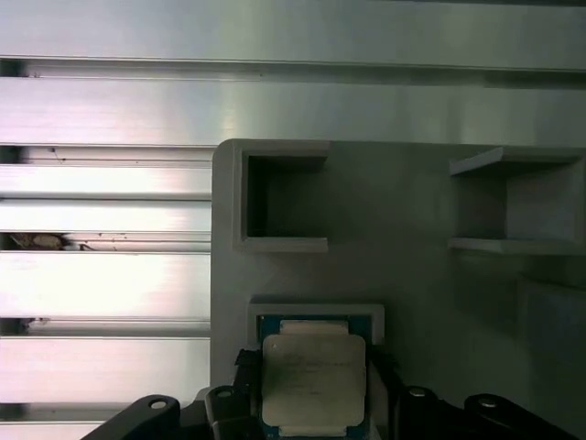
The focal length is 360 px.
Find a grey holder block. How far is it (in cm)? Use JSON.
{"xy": [519, 196], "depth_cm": 15.4}
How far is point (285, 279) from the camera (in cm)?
16.2
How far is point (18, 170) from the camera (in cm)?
16.5
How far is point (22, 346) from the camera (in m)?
0.166
